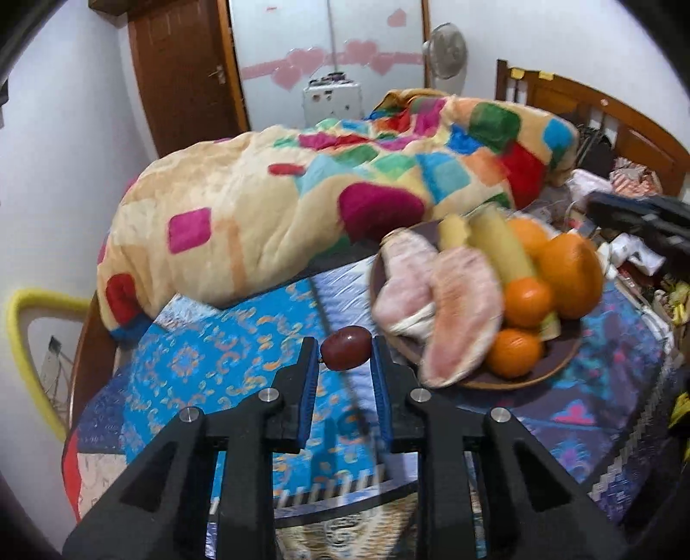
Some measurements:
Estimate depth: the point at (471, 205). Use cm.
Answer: Maybe 46.7 cm.
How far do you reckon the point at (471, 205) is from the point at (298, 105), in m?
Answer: About 1.684 m, straight-line.
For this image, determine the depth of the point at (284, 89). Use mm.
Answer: About 1491 mm from the camera.
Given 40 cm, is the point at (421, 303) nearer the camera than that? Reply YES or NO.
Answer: YES.
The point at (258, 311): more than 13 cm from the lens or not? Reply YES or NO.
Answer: YES.
